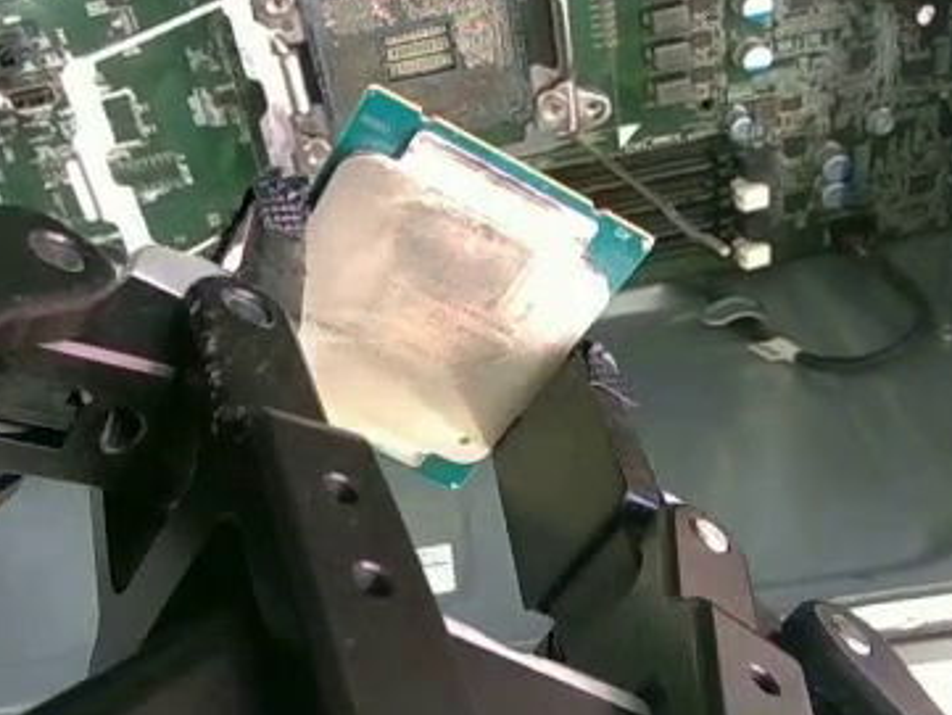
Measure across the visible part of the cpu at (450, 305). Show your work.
Real size ≈ 4.1 cm
Edge pixels: (307, 225), (557, 366)
Size in pixels = sqrt((557 - 307)^2 + (366 - 225)^2) = 287 px
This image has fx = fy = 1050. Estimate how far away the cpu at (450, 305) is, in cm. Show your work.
Depth = focal length * real size / size in pixels = 1050 * 4.1 / 287 = 15.0 cm
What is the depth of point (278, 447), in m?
0.088
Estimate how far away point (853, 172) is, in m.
0.312
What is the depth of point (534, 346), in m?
0.148
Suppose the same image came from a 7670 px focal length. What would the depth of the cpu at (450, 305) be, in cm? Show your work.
Depth = focal length * real size / size in pixels = 7670 * 4.1 / 287 = 109.6 cm
